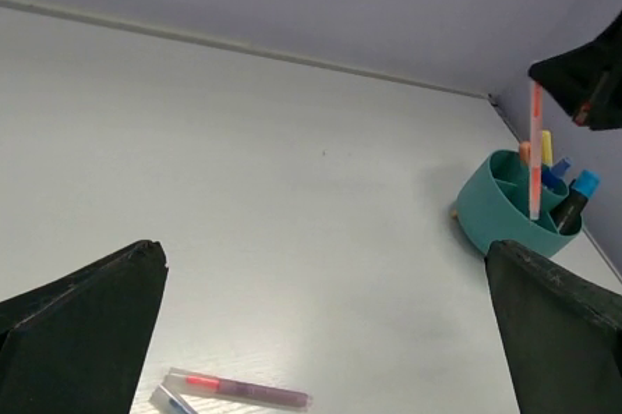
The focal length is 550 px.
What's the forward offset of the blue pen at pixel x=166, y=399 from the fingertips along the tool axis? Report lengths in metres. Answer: About 0.053 m.
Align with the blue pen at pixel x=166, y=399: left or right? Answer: Left.
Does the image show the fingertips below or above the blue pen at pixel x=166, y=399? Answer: Above.
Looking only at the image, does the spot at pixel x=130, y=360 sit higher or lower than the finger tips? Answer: Lower.
